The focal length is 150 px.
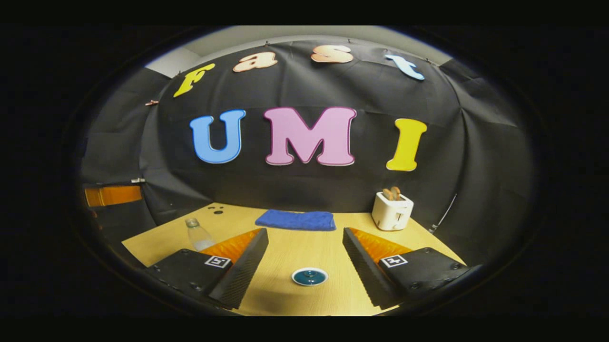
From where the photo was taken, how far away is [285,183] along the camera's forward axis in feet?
2.175

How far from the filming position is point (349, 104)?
0.491 m

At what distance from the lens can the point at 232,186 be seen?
0.697 m

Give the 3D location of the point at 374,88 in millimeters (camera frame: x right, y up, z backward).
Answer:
(309, 478, -432)

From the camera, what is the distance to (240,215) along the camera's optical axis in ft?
2.239

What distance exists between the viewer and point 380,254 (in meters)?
0.081

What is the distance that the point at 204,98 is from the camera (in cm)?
44.5

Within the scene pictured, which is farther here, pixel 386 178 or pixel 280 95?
pixel 386 178

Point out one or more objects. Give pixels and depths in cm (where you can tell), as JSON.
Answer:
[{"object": "bottle", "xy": [198, 233]}, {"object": "round teal lid", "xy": [310, 277], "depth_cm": 30.1}]

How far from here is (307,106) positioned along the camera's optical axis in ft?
1.680

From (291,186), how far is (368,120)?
0.486 m

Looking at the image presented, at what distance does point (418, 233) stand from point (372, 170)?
1.444 ft

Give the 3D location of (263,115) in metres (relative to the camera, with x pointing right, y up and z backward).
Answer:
(-0.180, 0.329, -0.541)

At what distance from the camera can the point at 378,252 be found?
0.085 meters

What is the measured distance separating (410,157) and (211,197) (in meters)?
1.142

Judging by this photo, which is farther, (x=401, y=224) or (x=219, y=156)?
(x=219, y=156)

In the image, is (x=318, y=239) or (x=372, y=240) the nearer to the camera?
(x=372, y=240)

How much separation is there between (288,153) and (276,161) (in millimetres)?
68
